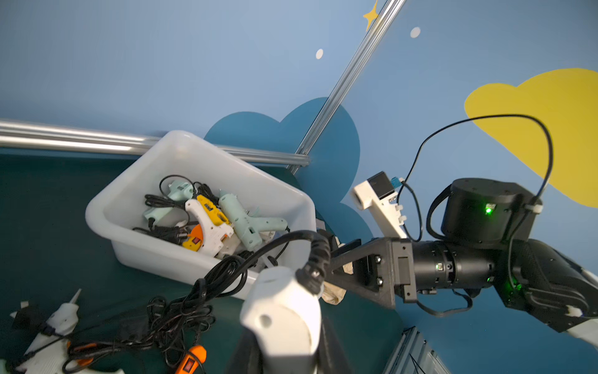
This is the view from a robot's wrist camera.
Question: the point at (119,51) vs the point at (437,88), which is further away
A) the point at (437,88)
B) the point at (119,51)
Answer: A) the point at (437,88)

Question: I'd like the distance from the camera to the point at (299,56).
A) 0.386 meters
B) 0.584 meters
Answer: B) 0.584 meters

Question: What depth would a depth sensor at the camera report for the point at (70,175)?
A) 0.396 meters
B) 0.230 meters
Answer: A) 0.396 meters

Question: Camera-to-point at (386,250) range?
A) 0.052 meters
B) 0.026 meters
C) 0.208 meters
D) 0.104 meters
Answer: C) 0.208 meters

Question: Judging from the image, how far is the point at (79,137) from the point at (299,56)?
A) 0.989 meters
B) 0.526 meters
C) 0.279 meters
Answer: B) 0.526 meters

